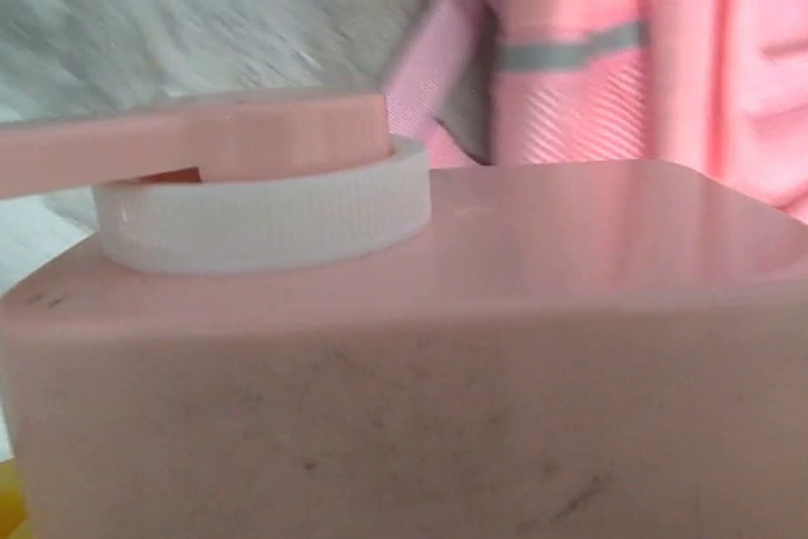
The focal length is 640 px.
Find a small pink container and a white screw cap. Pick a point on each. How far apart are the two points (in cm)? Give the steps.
Small pink container: at (438, 387), depth ≈ 5.0 cm
White screw cap: at (260, 216), depth ≈ 5.5 cm
Gap in the image plane ≈ 2.0 cm
Depth gap = 5.5 − 5.0 = 0.5 cm
Straight-line distance = √(gap in the image plane² + depth gap²) = √(2.0² + 0.5²) = 2.1 cm
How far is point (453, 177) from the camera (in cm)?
10.2
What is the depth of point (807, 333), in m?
0.05
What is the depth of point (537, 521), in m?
0.05
